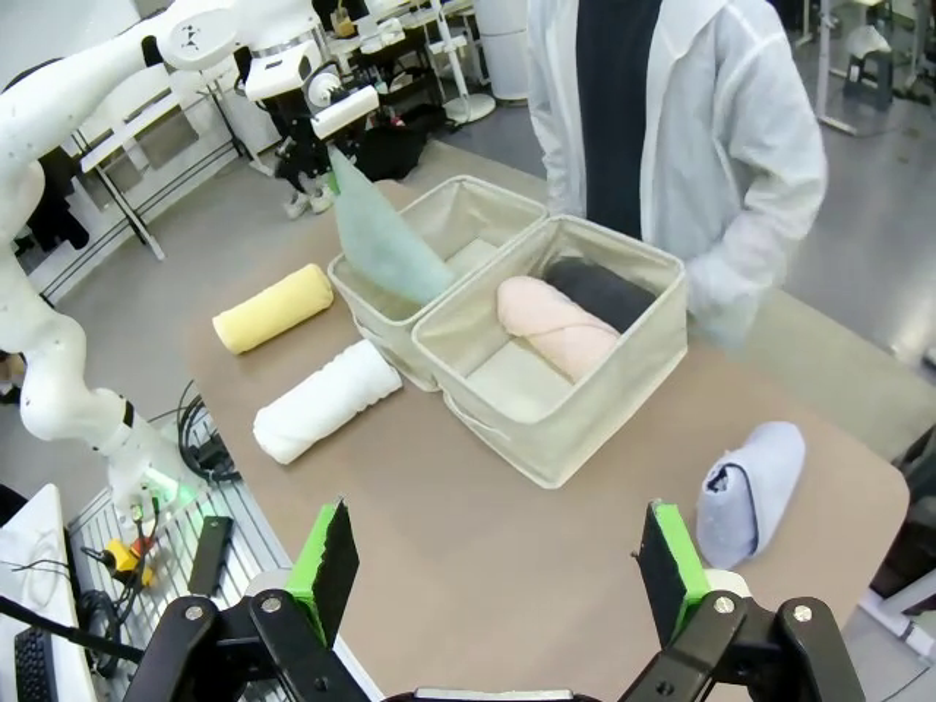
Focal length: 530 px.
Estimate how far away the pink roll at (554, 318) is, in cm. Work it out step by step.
Actual span ~ 7.3 cm
Opposite edges: (534, 346), (568, 300)
Span in pixels = sqrt((568 - 534)**2 + (346 - 300)**2) = 57 px
Depth = focal length * actual span / span in pixels = 530 * 7.3 / 57 = 67.9 cm
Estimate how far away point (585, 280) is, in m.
0.698
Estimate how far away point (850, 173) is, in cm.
208.8
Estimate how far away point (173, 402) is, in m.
2.229
